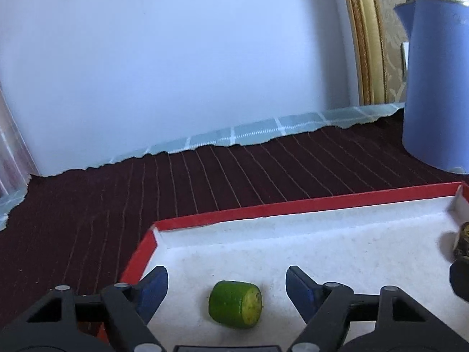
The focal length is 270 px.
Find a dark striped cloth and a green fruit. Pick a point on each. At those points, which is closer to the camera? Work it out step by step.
Dark striped cloth: at (79, 224), depth ~ 35.4 cm
Green fruit: at (234, 304), depth ~ 16.8 cm
Comparison: 16.8 < 35.4
Answer: green fruit
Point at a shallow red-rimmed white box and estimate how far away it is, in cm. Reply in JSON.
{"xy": [366, 242], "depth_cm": 21.5}
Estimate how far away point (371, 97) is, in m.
0.565
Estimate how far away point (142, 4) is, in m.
0.577
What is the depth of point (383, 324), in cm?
6.6
